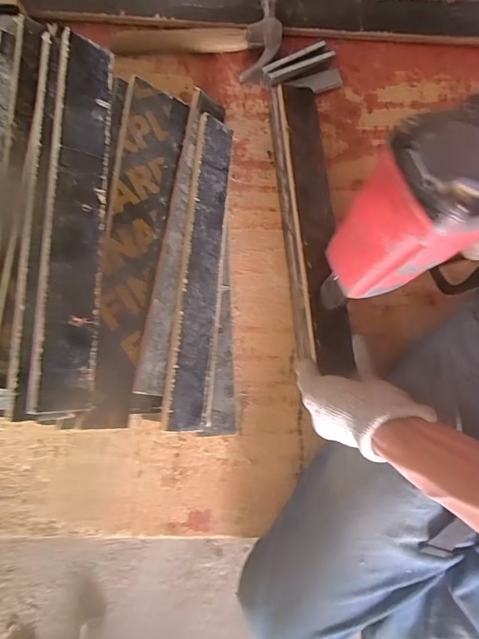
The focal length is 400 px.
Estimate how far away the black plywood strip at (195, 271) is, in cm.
46.9
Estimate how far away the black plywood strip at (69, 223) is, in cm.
37.9
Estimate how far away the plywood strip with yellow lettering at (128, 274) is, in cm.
42.2
